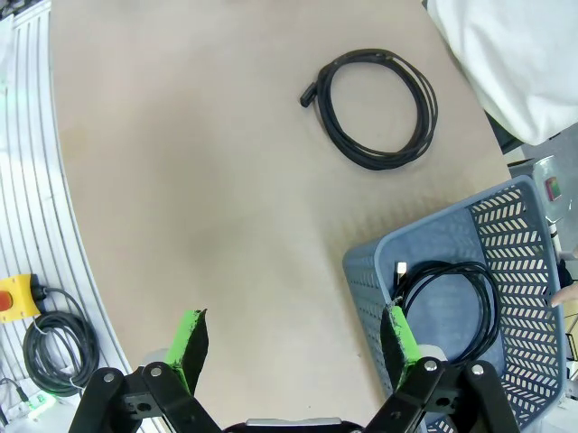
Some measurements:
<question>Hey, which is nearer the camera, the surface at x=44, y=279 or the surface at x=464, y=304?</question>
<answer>It looks like the surface at x=464, y=304 is nearer.</answer>
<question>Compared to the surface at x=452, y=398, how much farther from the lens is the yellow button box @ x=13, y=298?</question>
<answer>Estimated 31.1 cm.</answer>
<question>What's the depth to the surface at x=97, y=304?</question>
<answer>Its depth is about 46.3 cm.</answer>
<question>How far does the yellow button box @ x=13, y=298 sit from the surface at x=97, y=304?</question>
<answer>~15.7 cm</answer>
